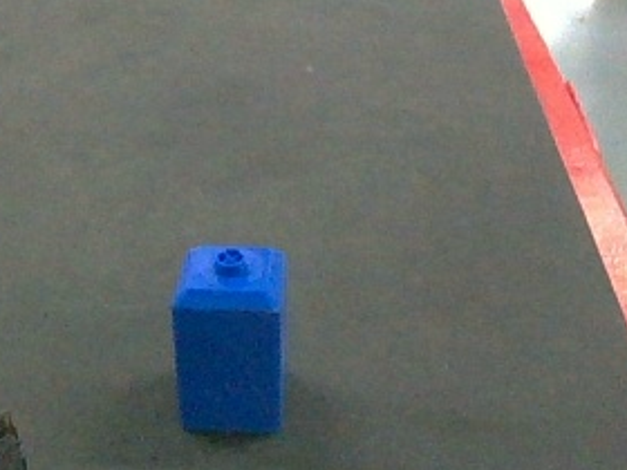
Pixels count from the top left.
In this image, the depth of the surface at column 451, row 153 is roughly 68.3 centimetres.
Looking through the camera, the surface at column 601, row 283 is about 52.2 centimetres away.
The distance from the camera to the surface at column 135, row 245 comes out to 54.4 centimetres.
